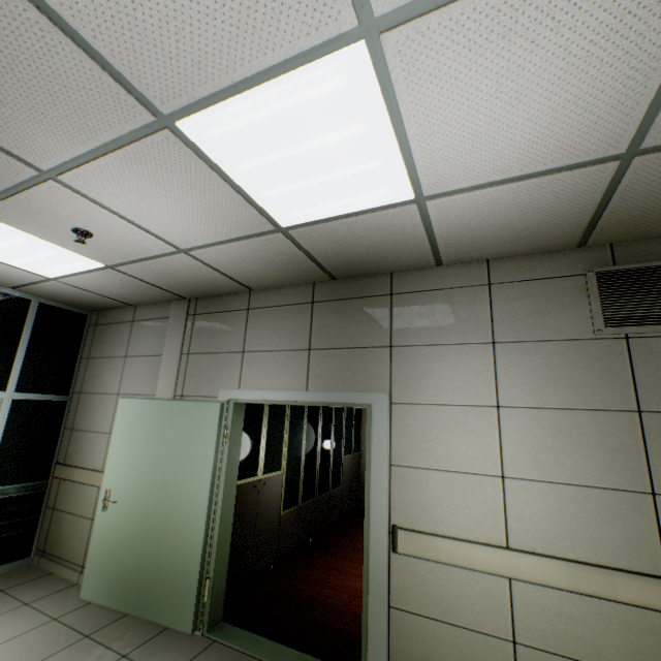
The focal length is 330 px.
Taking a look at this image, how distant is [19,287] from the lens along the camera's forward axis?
4027mm

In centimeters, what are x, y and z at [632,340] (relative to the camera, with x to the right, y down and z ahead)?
(204, 7, 223)

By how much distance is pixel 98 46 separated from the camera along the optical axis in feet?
4.08

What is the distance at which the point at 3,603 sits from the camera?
3297 millimetres

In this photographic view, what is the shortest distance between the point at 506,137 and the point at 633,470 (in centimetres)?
215

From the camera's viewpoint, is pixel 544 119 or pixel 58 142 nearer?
pixel 544 119

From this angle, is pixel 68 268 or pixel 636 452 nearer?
pixel 636 452

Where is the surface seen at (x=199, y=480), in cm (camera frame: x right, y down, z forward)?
(-130, 149, 328)

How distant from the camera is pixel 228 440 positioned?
3.39 metres

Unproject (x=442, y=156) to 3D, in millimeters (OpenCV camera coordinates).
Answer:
(570, -885, 1681)

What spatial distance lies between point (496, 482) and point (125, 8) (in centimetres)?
313

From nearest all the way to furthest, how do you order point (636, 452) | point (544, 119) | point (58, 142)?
point (544, 119)
point (58, 142)
point (636, 452)

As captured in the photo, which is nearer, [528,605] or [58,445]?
[528,605]

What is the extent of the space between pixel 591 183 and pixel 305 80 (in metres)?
1.62

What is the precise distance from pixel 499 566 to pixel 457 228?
2291mm

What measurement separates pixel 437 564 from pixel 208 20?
325cm

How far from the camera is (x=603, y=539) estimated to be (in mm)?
2053

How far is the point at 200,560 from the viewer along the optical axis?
3.08 metres

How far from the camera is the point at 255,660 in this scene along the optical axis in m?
2.72

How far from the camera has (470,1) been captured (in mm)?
1054

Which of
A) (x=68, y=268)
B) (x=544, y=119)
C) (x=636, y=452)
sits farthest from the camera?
(x=68, y=268)

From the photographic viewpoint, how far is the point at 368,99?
1.40m

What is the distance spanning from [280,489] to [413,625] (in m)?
2.56
